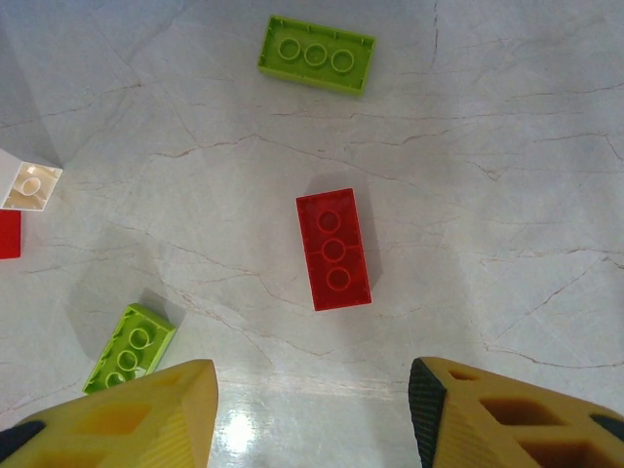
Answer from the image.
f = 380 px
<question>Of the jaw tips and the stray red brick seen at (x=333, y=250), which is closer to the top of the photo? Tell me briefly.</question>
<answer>The stray red brick seen at (x=333, y=250) is closer to the top edge than the jaw tips.</answer>
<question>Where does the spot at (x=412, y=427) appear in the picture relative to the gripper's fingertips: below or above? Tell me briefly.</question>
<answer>In the picture, the spot at (x=412, y=427) is below the gripper's fingertips.</answer>
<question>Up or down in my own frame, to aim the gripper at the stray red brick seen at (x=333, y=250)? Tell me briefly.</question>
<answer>It's down in the gripper's frame.</answer>
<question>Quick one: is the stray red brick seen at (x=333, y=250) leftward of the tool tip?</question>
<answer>no</answer>
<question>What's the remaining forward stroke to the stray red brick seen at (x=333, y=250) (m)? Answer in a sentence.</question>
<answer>Along the tool axis, the stray red brick seen at (x=333, y=250) sits beyond the tool tip by 0.120 m.</answer>
